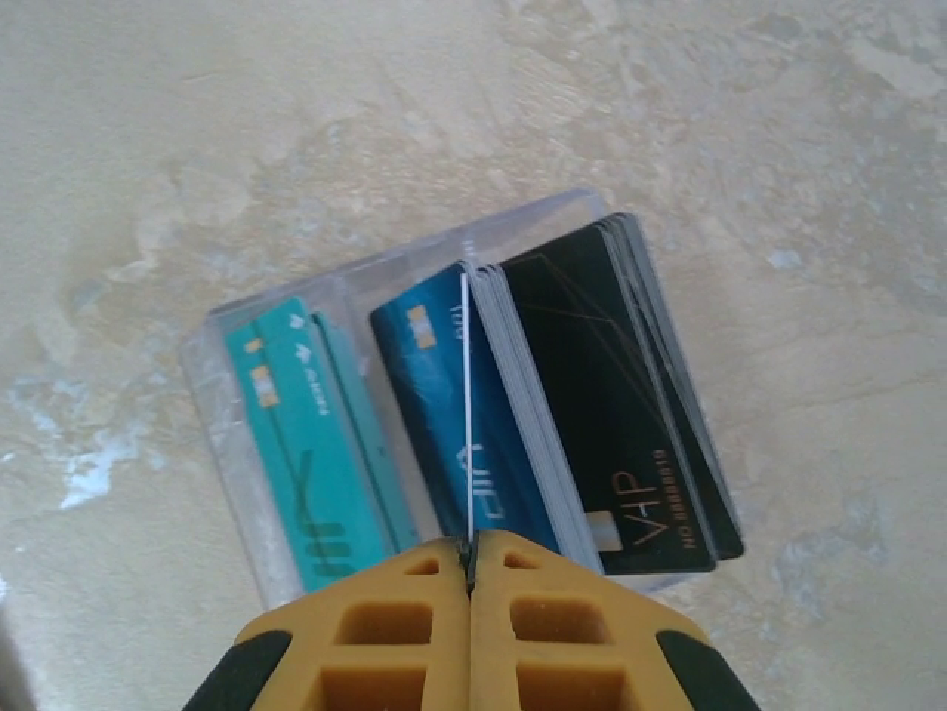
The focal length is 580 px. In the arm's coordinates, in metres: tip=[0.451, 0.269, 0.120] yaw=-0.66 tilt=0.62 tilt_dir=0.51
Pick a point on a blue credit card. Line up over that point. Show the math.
Blue credit card: pixel (416, 326)
Where the gripper would land: (416, 507)
Gap right in the picture ≈ -0.002 m
Gap up in the picture ≈ 0.045 m
Picture right, in the arm's axes = (cos(yaw), sin(yaw)) = (cos(-0.66), sin(-0.66)) = (0.790, -0.613)
Picture up, in the arm's axes = (-sin(yaw), cos(yaw)) = (0.613, 0.790)
Move = gap right × picture right + gap up × picture up = -0.002 × (0.790, -0.613) + 0.045 × (0.613, 0.790) = (0.026, 0.037) m
Goal = tip + move = (0.451, 0.269) + (0.026, 0.037) = (0.477, 0.306) m
Distance to move = √(0.026² + 0.037²) = 0.045 m
Lined up before moving (within 0.02 m)? 0.045 ≥ 0.02, so no
